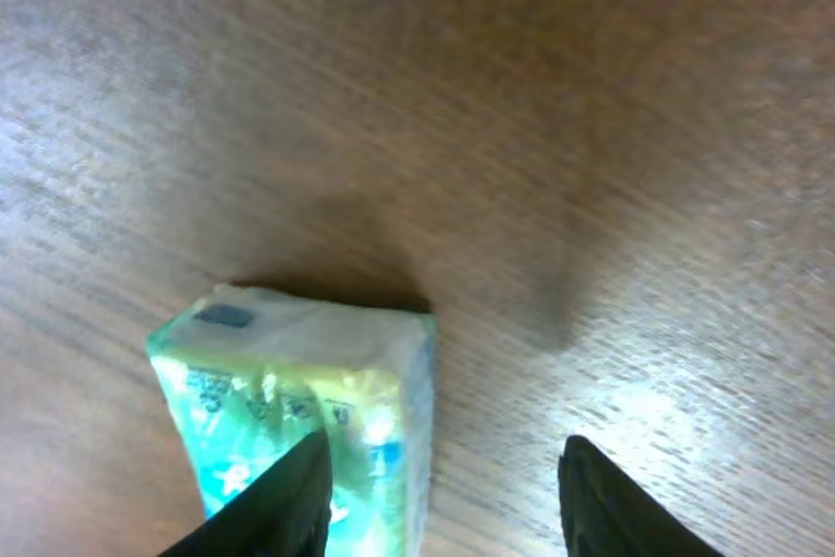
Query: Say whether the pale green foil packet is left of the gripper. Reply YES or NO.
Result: YES.
